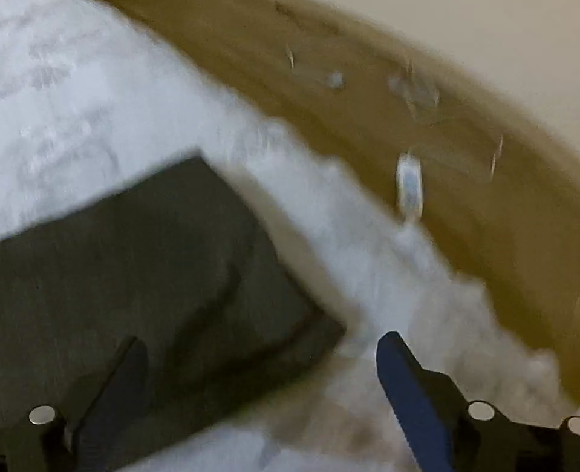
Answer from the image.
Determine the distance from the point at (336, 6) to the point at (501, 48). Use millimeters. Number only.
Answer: 728
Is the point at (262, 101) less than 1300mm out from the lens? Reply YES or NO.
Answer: YES
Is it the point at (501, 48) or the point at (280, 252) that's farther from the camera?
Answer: point at (501, 48)
